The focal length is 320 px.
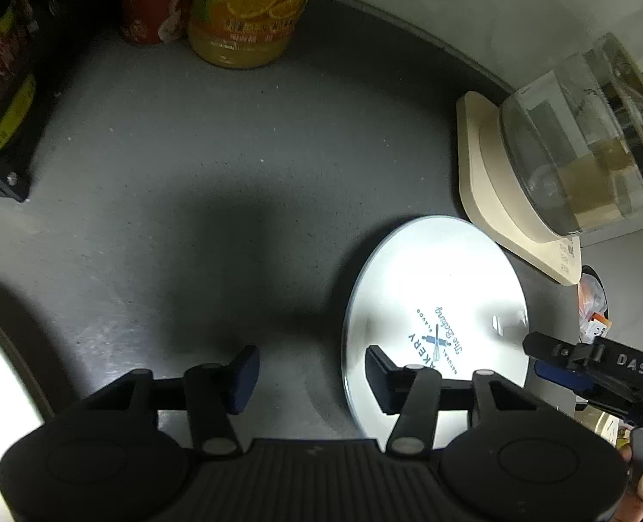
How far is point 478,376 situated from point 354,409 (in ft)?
0.26

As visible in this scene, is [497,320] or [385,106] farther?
[385,106]

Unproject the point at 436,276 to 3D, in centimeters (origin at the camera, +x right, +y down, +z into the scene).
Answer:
(8.1, 1.1, 21.9)

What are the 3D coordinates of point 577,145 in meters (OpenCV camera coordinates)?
(0.184, -0.085, 0.166)

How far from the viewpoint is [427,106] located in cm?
27.7

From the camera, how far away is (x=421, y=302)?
8.44 inches

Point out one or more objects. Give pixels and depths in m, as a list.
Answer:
- grey counter (231, 204): 0.188 m
- white plate (436, 290): 0.220 m

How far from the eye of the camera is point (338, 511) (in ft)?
0.13

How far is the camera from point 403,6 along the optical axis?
8.57 inches

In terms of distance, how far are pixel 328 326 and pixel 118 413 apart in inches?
5.71

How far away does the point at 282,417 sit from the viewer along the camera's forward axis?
0.17 meters

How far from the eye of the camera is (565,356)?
0.487ft

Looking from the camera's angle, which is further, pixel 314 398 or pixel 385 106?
pixel 385 106

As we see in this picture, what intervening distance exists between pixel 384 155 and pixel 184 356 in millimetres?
200

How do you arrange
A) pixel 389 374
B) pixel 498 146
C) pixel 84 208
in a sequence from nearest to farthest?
pixel 389 374
pixel 84 208
pixel 498 146

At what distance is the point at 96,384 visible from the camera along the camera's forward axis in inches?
5.35

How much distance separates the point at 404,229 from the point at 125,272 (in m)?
0.16

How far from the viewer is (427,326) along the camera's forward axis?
0.21m
